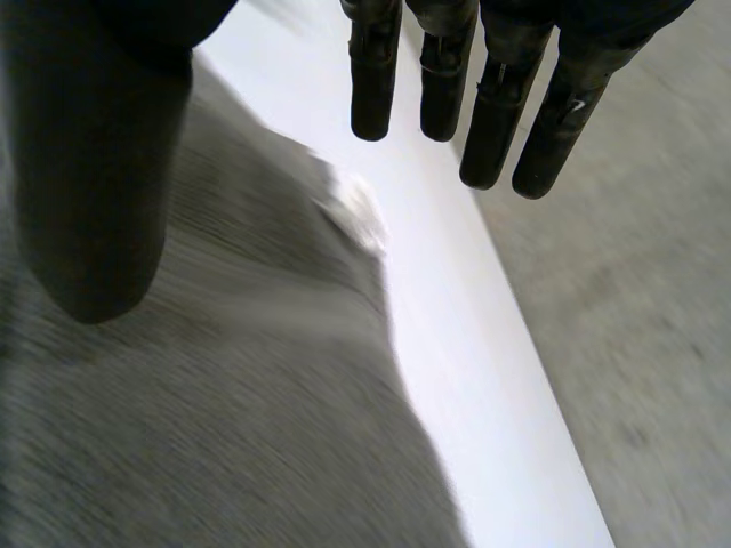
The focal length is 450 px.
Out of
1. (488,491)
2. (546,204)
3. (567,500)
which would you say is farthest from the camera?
(546,204)

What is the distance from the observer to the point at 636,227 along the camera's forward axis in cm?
54.2

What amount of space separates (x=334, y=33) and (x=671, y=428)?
0.59 meters

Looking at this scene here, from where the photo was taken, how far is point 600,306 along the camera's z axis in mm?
561

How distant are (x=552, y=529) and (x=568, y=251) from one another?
32.8 centimetres

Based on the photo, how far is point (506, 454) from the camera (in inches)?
16.36

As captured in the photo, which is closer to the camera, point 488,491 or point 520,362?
point 488,491

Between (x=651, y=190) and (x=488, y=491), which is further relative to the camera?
(x=651, y=190)

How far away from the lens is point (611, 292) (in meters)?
0.55

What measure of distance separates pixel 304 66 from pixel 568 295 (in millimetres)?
425

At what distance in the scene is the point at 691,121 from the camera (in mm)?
514

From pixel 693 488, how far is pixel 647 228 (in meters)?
0.30

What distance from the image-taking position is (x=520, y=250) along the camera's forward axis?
62.3cm

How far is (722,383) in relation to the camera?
0.49 m

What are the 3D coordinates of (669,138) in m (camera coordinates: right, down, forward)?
(0.364, -0.155, 0.525)

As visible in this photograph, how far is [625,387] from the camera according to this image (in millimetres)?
541

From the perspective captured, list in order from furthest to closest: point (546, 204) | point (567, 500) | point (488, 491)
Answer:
point (546, 204), point (567, 500), point (488, 491)

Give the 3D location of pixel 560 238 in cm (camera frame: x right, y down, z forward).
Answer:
(26.3, -4.3, 59.3)

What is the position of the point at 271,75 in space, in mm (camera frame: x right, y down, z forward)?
(-75, -161, 372)

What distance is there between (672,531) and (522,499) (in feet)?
0.81

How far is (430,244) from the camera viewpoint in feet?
1.56

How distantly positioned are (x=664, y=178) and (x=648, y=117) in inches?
3.11
